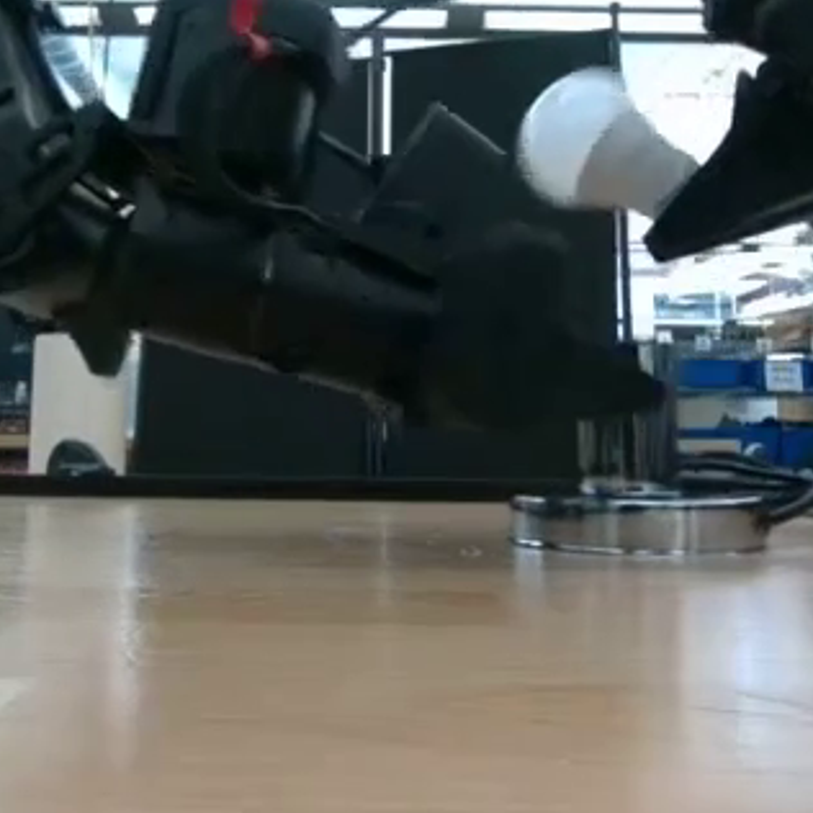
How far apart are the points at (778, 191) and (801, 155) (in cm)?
1.7
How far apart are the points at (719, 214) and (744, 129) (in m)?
0.04
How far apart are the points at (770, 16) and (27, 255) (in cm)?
27.4
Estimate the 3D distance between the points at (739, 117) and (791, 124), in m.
0.03
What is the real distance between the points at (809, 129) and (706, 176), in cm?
4.4
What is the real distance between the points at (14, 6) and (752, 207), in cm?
31.3
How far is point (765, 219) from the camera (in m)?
0.39
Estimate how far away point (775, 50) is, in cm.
38.5
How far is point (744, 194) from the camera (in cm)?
34.9
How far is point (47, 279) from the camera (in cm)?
30.8
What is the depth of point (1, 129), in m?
0.30
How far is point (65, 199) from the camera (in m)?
0.30
